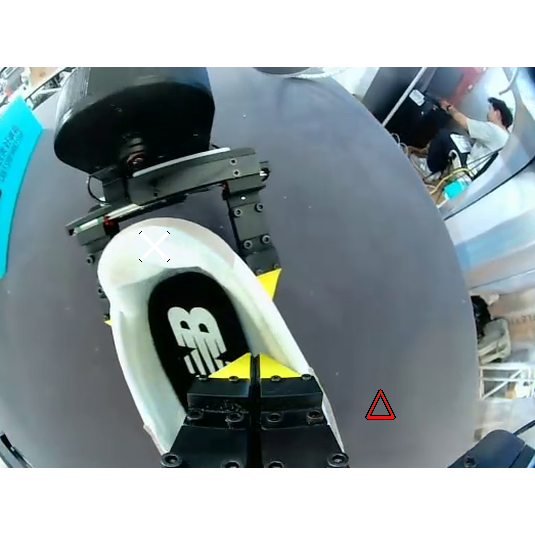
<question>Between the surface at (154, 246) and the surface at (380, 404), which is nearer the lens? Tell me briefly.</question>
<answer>The surface at (154, 246), it seems.</answer>
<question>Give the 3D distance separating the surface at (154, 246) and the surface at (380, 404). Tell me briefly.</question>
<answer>Around 24.0 cm.</answer>
